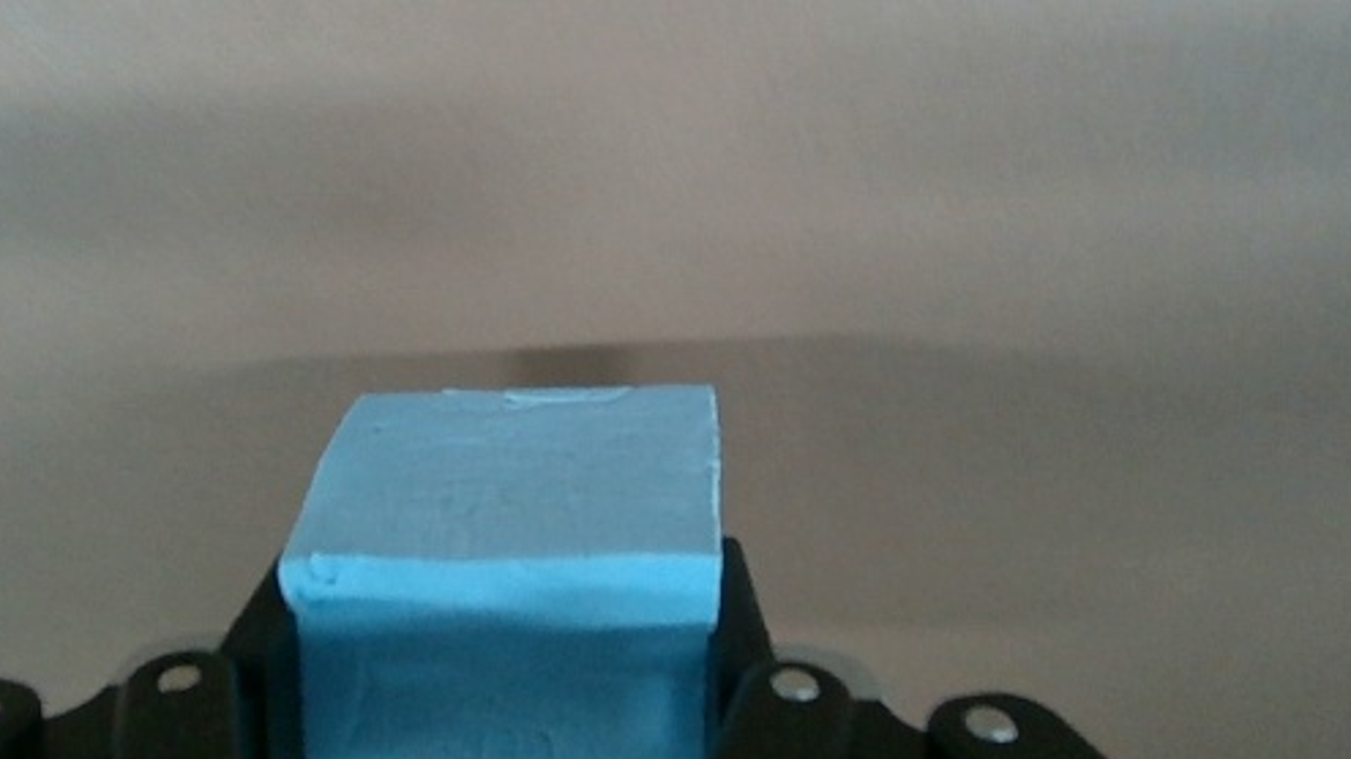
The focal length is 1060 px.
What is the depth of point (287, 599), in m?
0.135
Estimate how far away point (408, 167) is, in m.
0.209
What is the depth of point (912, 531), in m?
0.222
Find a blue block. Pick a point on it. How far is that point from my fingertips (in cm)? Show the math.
Where the fingertips would meet: pixel (515, 630), depth ≈ 16.4 cm
Blue block: pixel (503, 552), depth ≈ 13.4 cm
Forward = object depth - fingertip depth = 13.4 - 16.4 = -3.0 cm
Right of the fingertips ≈ 0.0 cm
Down from the fingertips ≈ -2.1 cm
Straight-line distance = √(forward² + right² + down²) = √((-3.0)² + 0.0² + (-2.1)²) = 3.7 cm
